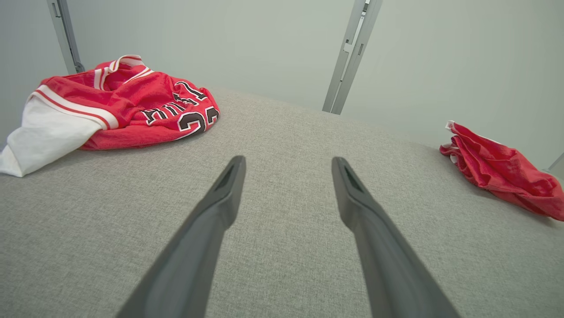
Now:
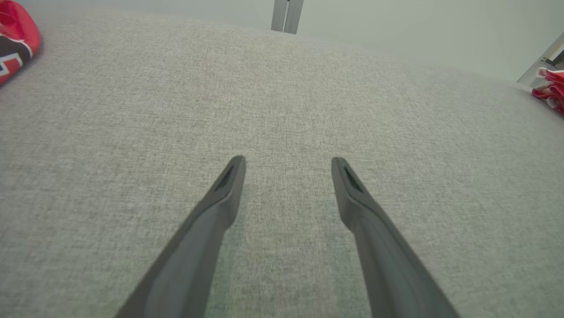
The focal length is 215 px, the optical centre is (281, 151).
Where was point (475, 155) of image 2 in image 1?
[442, 196]
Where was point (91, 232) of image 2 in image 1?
[258, 185]
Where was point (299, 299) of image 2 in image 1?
[333, 223]
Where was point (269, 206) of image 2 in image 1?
[323, 192]
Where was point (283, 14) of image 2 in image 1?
[333, 97]
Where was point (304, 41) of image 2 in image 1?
[346, 122]
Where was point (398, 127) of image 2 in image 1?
[394, 174]
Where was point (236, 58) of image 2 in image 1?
[308, 129]
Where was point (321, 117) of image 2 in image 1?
[351, 162]
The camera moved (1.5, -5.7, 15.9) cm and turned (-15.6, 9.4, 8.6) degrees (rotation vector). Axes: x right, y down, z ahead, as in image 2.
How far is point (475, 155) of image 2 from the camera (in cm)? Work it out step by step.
Same point in image 1: (442, 196)
Lens distortion: too large to triangulate
Depth by eye ≈ 17.3 cm
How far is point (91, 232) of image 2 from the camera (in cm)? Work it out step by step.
Same point in image 1: (258, 185)
Lens distortion: too large to triangulate
Depth by eye ≈ 9.0 cm
